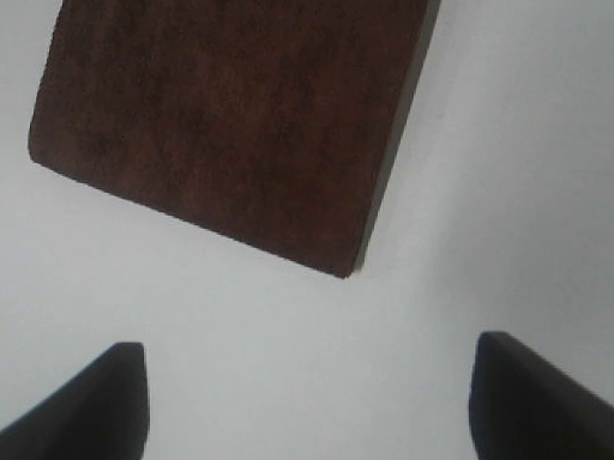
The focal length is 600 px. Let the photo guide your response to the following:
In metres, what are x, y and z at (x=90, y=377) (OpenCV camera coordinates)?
(-0.036, 0.024, 0.099)

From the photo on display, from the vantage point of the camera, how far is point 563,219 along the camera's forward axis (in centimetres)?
19.7

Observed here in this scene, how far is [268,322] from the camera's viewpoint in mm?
249

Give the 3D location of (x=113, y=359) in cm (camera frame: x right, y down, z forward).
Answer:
(-3.4, 2.3, 10.6)

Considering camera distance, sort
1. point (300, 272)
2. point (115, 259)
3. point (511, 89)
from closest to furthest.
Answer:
point (511, 89)
point (300, 272)
point (115, 259)

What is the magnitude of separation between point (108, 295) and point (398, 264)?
0.471 ft

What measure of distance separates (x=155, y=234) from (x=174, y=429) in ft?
0.29

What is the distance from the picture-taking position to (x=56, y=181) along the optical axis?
0.29 meters

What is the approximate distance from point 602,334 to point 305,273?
106 millimetres

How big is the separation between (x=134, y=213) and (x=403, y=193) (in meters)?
0.13

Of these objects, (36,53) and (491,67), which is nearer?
(491,67)

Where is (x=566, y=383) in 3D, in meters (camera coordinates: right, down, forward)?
(0.041, 0.024, 0.096)

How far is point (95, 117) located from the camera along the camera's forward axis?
0.27 meters

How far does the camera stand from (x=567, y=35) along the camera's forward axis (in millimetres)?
192

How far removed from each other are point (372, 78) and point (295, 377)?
4.80 inches

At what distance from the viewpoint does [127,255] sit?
0.910 feet

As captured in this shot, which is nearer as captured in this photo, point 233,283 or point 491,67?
point 491,67

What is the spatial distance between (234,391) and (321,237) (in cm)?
8.2

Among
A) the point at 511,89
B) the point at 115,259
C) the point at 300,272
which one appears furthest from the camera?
the point at 115,259

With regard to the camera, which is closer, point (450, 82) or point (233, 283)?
point (450, 82)

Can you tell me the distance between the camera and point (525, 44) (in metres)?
0.20

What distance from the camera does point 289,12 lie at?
0.732 ft

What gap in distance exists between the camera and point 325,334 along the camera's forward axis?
0.779 feet
